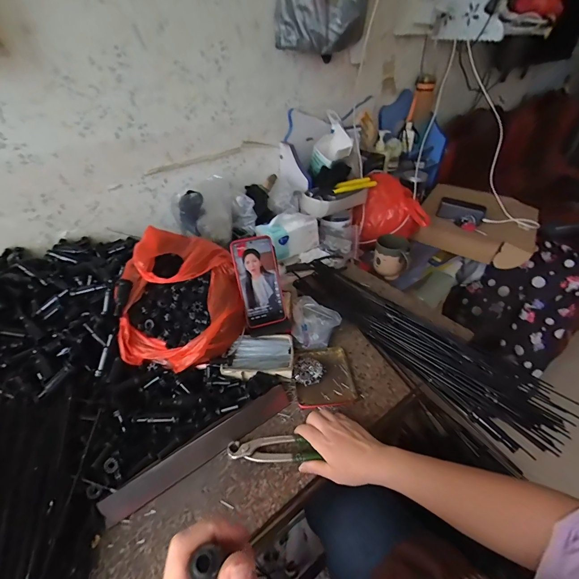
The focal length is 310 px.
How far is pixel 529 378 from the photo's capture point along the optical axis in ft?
3.945

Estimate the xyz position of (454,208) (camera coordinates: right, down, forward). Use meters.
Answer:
(0.528, -0.260, 1.001)

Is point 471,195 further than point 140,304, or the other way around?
point 471,195

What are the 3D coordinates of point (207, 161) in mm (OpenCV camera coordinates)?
(-212, -332, 812)

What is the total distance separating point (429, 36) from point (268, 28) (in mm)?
665

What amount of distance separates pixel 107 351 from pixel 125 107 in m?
0.496

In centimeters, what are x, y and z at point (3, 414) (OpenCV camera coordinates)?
(-40.3, 17.6, 44.1)

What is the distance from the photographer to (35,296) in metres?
0.595

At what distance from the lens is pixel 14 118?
55.2 cm

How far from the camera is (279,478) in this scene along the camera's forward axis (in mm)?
442

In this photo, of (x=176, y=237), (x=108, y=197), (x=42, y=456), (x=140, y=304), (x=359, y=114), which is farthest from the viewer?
(x=359, y=114)

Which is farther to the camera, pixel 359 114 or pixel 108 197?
pixel 359 114

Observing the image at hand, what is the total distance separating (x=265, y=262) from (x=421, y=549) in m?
0.533

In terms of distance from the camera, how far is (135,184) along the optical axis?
0.731 m

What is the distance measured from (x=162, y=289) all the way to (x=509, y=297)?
123.6 centimetres

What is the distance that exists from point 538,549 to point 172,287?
1.937 feet

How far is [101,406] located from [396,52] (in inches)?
49.87

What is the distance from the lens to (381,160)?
1.018 meters

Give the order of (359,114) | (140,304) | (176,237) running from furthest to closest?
(359,114)
(176,237)
(140,304)

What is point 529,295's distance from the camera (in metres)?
1.142

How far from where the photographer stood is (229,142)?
0.819m

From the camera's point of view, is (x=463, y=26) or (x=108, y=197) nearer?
(x=108, y=197)

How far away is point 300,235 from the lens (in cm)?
83.1
